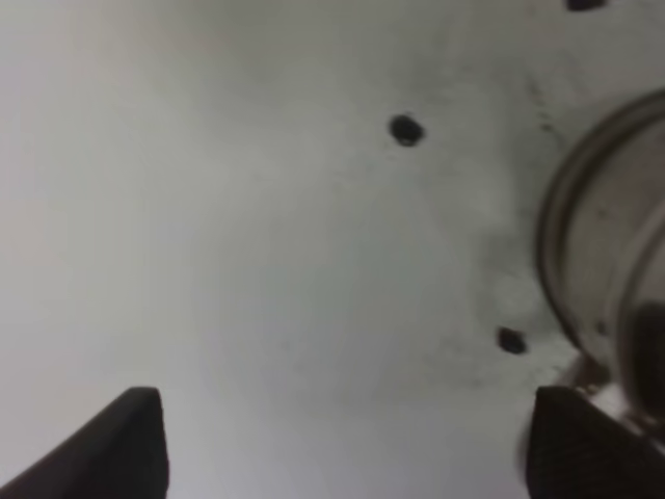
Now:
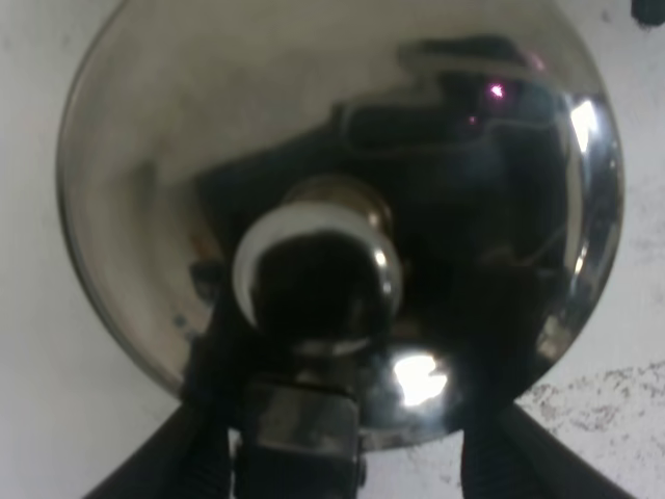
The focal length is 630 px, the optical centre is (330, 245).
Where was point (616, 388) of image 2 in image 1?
out of view
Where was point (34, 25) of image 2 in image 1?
[405, 191]
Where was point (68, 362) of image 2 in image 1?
[417, 462]
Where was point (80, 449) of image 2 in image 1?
out of view
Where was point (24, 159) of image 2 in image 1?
[389, 294]
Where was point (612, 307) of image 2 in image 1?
out of view
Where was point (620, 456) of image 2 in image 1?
out of view
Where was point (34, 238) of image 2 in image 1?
[394, 357]
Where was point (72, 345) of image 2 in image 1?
[421, 447]
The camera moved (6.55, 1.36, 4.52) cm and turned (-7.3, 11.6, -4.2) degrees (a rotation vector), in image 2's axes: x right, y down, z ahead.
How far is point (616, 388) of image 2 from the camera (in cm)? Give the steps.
Match in image 1: out of view, so can't triangulate
Estimated depth ≈ 19.8 cm
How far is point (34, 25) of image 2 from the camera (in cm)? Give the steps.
Match in image 1: (405, 191)
Lens distortion: small
With the camera's turn undone = (405, 191) rotated by (7.3, -11.6, 4.2) degrees = (284, 110)
Shift in x = 284 - 34 = 250 px
Pixels from centre = 284 - 330 = -46 px
Depth = (focal length × move right - pixels from centre × move ahead) / shift = (630 × 6.55 - (-46) × 4.52) / 250 = (4126.5 - (-207.92)) / 250 = 4334.42 / 250 = 17.3 cm
